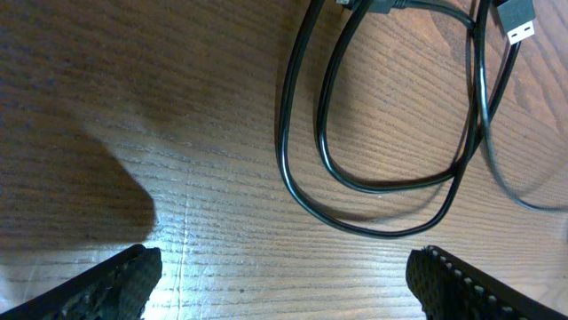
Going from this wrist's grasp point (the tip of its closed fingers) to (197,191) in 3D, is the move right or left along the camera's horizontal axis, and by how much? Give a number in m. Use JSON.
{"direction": "left", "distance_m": 0.033}

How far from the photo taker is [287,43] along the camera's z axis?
109mm

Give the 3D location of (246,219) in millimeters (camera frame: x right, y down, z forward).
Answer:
(-17, 25, 123)

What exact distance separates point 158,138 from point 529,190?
0.316 m

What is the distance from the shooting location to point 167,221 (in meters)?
0.107

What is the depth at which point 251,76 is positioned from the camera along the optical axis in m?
0.106

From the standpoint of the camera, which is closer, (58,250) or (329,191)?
(58,250)

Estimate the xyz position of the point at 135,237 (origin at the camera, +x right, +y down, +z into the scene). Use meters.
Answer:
(-0.054, 0.028, 0.103)

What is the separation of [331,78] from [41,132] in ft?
0.331

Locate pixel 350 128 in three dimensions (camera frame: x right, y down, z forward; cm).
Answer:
(3.0, -1.5, 13.7)

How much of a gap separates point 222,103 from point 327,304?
131 mm

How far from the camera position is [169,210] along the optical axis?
0.348ft

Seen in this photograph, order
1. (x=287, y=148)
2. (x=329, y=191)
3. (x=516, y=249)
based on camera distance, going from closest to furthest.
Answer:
1. (x=287, y=148)
2. (x=329, y=191)
3. (x=516, y=249)

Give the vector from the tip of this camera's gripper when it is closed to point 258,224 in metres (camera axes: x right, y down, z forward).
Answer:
(-0.011, -0.005, 0.032)

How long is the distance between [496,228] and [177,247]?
0.879ft

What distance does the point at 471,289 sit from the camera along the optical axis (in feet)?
0.233

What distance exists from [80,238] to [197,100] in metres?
0.060

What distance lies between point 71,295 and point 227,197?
6.0 centimetres

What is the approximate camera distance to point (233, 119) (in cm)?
10.8

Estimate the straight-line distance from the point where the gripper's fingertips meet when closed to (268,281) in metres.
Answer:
0.052

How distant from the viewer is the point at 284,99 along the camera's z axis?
11.5cm

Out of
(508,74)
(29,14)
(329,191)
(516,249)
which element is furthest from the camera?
(516,249)

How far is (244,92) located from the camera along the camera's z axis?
107mm

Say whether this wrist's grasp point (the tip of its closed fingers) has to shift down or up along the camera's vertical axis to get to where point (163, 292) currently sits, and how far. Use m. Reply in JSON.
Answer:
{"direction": "down", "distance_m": 0.019}

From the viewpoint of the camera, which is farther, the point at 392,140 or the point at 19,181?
the point at 392,140

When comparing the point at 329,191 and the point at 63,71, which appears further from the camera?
the point at 329,191

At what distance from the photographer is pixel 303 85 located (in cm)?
11.8
